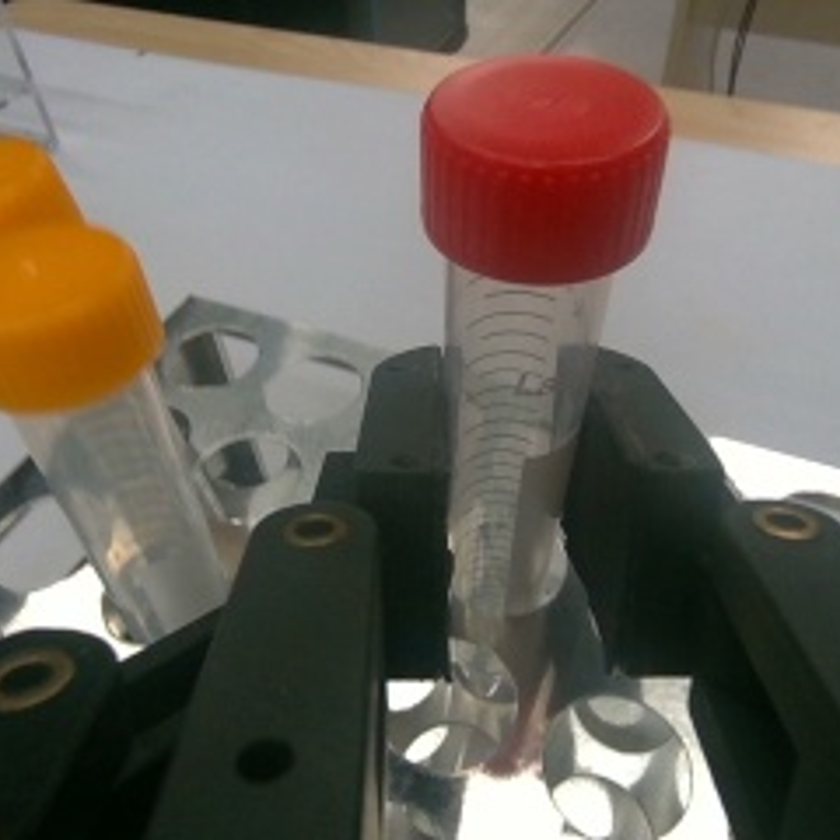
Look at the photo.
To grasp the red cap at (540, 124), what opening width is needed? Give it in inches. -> ~0.8 in
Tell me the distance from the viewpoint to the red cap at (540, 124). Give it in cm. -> ~6.2 cm
